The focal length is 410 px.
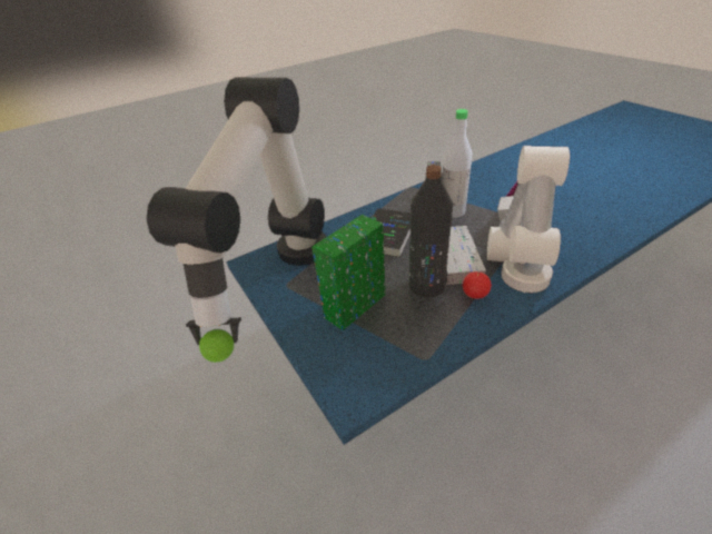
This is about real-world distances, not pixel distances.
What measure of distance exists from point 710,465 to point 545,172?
41.90 inches

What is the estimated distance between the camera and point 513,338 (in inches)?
63.58

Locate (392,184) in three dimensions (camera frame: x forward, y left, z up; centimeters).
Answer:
(264.0, -23.4, 53.7)

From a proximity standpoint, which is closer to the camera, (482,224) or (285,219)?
(285,219)

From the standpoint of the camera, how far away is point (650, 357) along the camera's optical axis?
4.936 ft

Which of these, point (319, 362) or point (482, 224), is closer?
point (319, 362)

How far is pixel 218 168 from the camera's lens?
72.1cm

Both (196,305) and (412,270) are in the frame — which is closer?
(196,305)

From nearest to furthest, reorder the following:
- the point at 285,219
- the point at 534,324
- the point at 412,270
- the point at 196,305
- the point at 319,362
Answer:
the point at 196,305
the point at 319,362
the point at 412,270
the point at 285,219
the point at 534,324

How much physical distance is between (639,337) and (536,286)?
96.1 cm

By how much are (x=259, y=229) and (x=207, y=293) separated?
65.26 inches

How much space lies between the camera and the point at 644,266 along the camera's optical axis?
1882mm

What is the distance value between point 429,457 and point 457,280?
63.8cm

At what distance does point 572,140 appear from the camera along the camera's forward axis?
1559 mm

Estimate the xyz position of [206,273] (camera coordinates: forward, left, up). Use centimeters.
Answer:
(71.7, 26.3, -1.1)

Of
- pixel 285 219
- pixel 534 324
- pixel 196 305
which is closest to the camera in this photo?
pixel 196 305

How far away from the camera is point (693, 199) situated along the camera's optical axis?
3.938ft

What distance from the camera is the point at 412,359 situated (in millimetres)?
831

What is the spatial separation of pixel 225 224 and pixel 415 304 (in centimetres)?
46.8

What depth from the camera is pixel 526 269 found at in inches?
37.00

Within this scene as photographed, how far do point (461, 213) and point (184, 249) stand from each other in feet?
2.640

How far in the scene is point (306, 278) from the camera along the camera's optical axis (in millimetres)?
1048

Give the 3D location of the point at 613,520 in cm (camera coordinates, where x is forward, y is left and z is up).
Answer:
(111.7, -70.6, -69.4)
